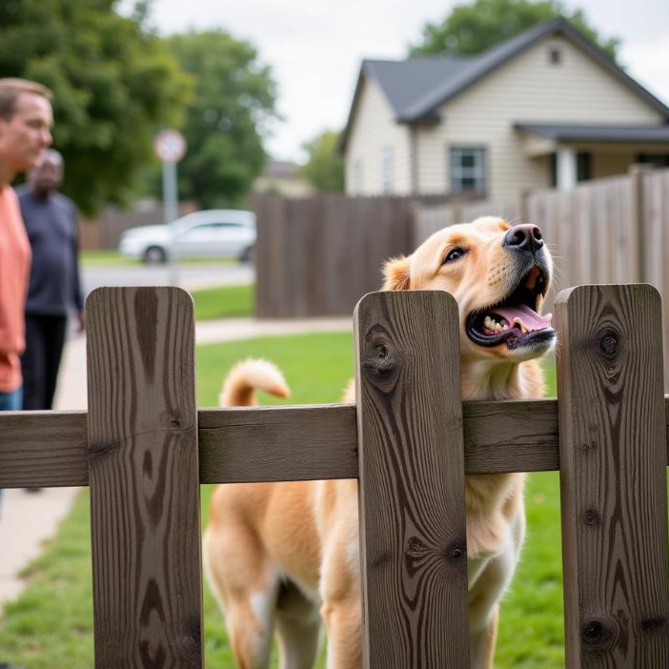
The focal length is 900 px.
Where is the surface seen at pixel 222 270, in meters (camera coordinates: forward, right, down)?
(31.61, -3.93, -2.26)

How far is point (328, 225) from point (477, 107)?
35.1ft

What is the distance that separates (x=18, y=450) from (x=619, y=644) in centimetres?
128

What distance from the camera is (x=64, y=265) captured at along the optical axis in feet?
20.0

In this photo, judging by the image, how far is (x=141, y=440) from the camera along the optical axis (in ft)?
5.74

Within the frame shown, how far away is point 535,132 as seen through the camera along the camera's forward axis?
25.4 metres

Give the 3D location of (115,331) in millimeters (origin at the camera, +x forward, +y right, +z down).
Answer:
(1746, -425, -6)

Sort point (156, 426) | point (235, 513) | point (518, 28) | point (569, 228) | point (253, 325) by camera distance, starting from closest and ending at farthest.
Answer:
point (156, 426) < point (235, 513) < point (569, 228) < point (253, 325) < point (518, 28)

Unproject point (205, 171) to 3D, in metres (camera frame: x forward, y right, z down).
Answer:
(61.24, -8.77, -11.09)

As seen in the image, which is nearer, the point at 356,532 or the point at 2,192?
the point at 356,532

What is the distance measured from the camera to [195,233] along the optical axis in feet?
121

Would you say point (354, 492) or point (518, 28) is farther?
point (518, 28)

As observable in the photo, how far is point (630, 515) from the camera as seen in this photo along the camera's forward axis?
6.06ft

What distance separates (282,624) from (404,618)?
161 cm

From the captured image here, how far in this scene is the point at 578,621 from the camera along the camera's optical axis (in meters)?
1.83

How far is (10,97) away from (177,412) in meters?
2.45

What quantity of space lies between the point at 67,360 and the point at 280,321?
216 inches

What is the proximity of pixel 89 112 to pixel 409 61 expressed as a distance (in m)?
12.4

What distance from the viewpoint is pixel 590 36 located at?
58.9 m

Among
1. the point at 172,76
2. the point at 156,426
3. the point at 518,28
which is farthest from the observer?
the point at 518,28

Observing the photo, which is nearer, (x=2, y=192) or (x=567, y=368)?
(x=567, y=368)

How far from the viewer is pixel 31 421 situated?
69.9 inches

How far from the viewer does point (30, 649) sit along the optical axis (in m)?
3.93
